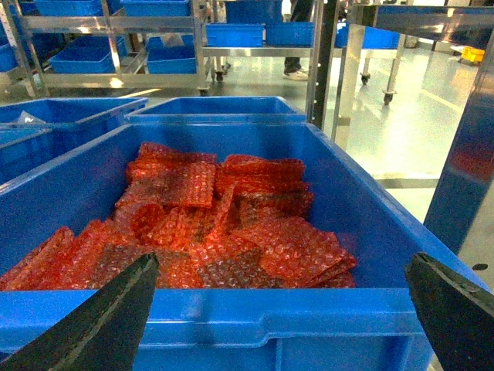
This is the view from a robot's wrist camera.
> What's the along-axis gap between the gripper tips and the steel post at (474, 154)?
A: 5.5 cm B: 8.9 cm C: 23.6 cm D: 14.5 cm
D
> Is the steel post at (474, 154) left or right of the gripper, and by how much?
A: left 15.9 cm B: right 15.9 cm
B
